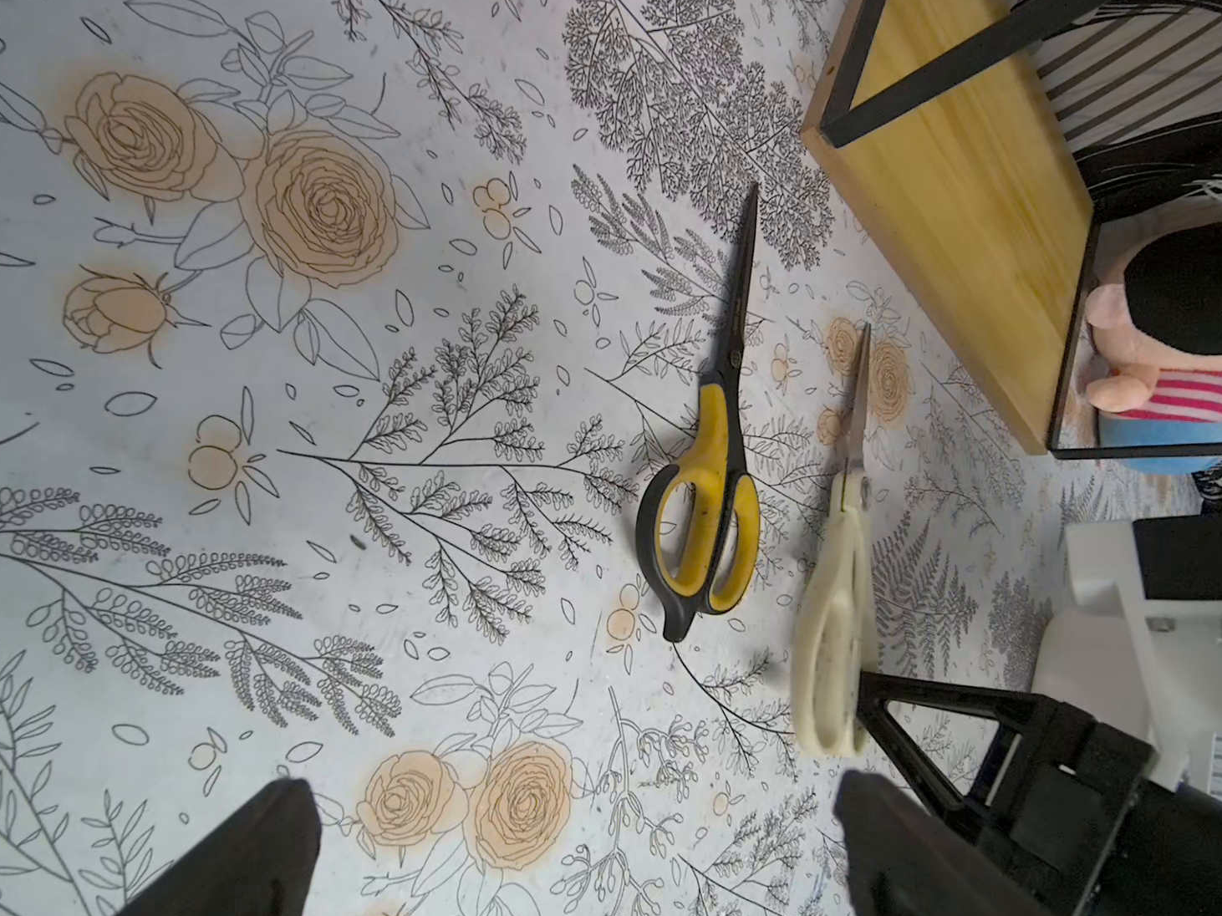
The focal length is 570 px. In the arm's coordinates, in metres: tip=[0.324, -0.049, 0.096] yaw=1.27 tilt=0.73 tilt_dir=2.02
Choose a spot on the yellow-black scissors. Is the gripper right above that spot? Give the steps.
Yellow-black scissors: pixel (709, 496)
Where the gripper would land: (406, 665)
Offset right in the picture ≈ 0.113 m
Offset up in the picture ≈ 0.045 m
Picture right, in the arm's axes = (cos(yaw), sin(yaw)) = (cos(1.27), sin(1.27)) = (0.296, 0.955)
Picture up, in the arm's axes = (-sin(yaw), cos(yaw)) = (-0.955, 0.296)
Move = offset right × picture right + offset up × picture up = 0.113 × (0.296, 0.955) + 0.045 × (-0.955, 0.296) = (-0.010, 0.121) m
Target = tip + move = (0.324, -0.049) + (-0.010, 0.121) = (0.314, 0.072) m
Distance to move = √((-0.010)² + 0.121²) = 0.121 m
Lined up (within 0.02 m)? 0.121 ≥ 0.02, so no
